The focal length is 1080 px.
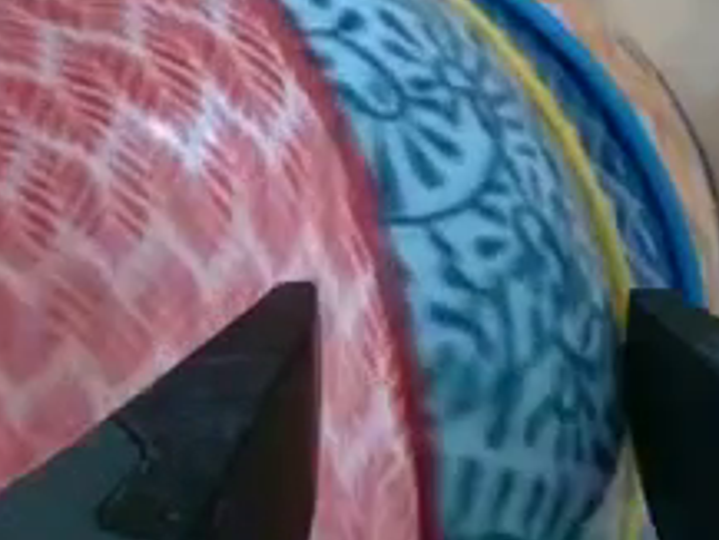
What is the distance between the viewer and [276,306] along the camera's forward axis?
101mm

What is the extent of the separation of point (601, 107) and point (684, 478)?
0.052 m

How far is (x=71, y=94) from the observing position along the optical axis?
13.2cm

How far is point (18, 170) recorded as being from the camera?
0.143 meters

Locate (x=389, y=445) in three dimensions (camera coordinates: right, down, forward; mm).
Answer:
(3, 15, 97)

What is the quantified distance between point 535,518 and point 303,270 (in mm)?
32

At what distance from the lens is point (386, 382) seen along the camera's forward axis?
0.095 meters

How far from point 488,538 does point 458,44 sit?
1.93 inches

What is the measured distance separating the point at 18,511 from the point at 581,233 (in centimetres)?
6.3

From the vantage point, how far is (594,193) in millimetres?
114

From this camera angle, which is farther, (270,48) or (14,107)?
(14,107)

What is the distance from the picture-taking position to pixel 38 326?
14.7 cm

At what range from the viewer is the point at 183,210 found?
0.403 feet

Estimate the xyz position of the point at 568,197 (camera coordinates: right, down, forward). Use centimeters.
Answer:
(2.1, -0.8, 10.9)

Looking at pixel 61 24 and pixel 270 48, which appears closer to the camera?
pixel 270 48

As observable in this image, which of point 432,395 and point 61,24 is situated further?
point 61,24

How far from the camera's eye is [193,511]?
65mm

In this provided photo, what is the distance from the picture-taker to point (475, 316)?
0.321 ft

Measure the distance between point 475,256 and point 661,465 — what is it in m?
0.024

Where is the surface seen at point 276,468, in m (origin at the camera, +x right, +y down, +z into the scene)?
(-0.006, 0.015, 0.083)
